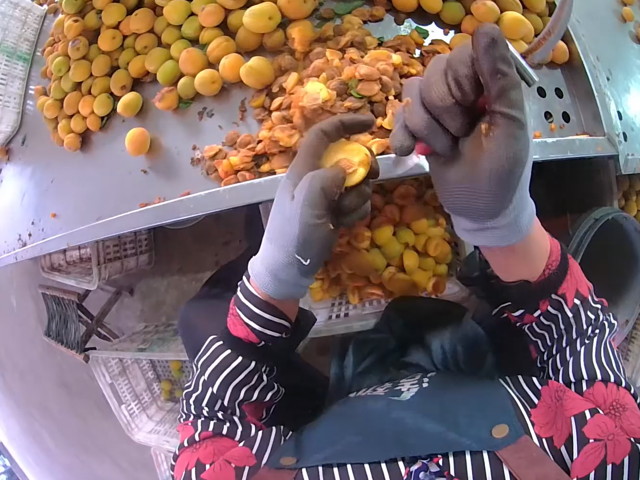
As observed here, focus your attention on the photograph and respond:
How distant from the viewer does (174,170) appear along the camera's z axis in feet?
1.417

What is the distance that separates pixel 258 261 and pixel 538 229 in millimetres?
230

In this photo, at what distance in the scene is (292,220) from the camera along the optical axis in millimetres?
215

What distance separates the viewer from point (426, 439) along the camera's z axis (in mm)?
204

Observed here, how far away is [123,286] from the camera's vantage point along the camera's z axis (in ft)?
2.920

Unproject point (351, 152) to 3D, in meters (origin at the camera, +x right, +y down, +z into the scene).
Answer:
(0.026, -0.072, 0.236)

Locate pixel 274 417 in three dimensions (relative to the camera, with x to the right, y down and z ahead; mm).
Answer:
(-60, 234, 336)

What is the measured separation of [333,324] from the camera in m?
0.545

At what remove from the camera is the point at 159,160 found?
1.398 feet

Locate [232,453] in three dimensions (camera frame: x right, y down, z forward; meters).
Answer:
(-0.073, 0.180, 0.192)

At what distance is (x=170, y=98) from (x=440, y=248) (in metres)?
0.510

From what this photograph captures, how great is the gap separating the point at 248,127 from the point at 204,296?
0.240m

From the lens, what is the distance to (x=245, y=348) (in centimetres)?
26.3

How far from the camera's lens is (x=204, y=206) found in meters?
0.334

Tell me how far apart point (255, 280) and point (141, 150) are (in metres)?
0.295

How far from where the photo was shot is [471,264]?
0.844ft

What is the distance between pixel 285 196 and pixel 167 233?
0.792 metres

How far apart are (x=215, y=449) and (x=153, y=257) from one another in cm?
81.8
